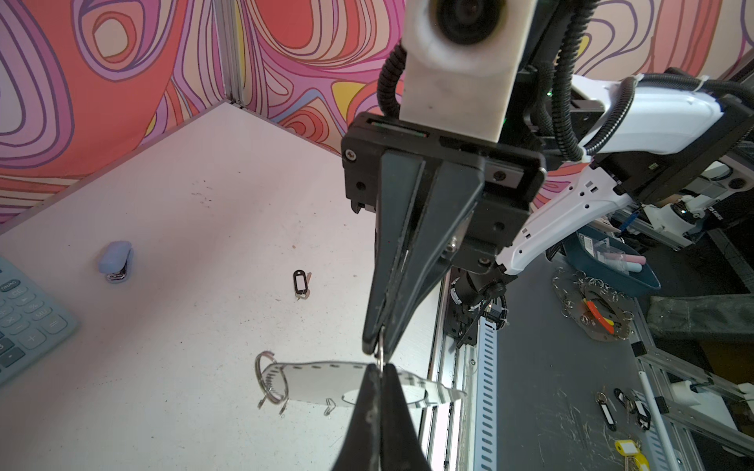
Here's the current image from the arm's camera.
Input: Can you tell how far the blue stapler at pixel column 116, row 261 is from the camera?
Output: 16 inches
